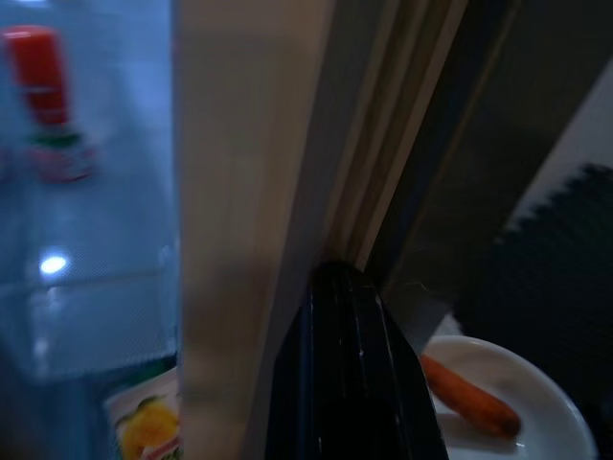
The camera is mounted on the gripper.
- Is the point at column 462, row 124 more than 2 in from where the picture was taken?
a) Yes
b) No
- a
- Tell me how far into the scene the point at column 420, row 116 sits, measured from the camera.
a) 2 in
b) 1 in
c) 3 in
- c
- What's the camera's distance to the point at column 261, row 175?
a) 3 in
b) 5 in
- a
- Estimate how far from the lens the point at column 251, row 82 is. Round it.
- 3 in
